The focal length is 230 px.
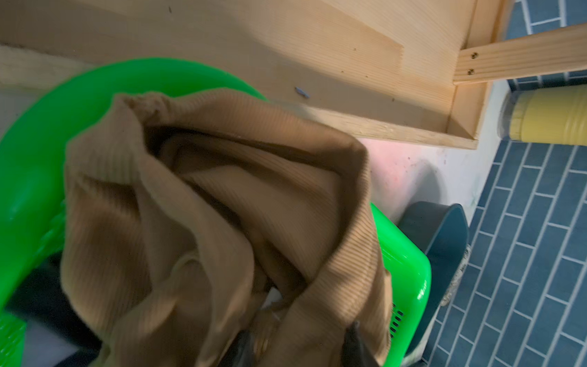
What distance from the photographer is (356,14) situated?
251mm

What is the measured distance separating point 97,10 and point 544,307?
2.971ft

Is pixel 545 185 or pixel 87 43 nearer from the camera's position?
pixel 87 43

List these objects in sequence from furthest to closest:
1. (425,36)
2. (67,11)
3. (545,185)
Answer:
(545,185) → (425,36) → (67,11)

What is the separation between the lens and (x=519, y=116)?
541mm

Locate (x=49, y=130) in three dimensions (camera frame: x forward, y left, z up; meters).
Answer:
(0.081, 0.082, 0.017)

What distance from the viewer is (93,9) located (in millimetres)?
143

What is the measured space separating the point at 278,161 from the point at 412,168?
349 mm

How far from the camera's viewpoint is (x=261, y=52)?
0.665 ft

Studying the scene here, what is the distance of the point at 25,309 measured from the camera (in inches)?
3.67

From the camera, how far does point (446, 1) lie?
0.334 meters

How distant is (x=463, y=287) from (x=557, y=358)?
0.214 m

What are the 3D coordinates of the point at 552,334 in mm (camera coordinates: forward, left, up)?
(518, -613, -331)

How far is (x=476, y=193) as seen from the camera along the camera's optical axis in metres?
0.612

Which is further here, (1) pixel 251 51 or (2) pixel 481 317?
(2) pixel 481 317

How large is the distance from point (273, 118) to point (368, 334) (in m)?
0.093

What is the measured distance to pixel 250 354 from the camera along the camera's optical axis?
82 millimetres

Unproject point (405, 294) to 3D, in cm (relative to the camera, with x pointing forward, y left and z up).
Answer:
(27.7, -13.7, -12.8)

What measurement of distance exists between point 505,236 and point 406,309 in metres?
0.557

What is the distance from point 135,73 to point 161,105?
19 millimetres

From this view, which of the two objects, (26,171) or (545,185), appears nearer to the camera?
(26,171)

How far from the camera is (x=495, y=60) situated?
341mm

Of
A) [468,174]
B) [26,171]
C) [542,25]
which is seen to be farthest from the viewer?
[468,174]
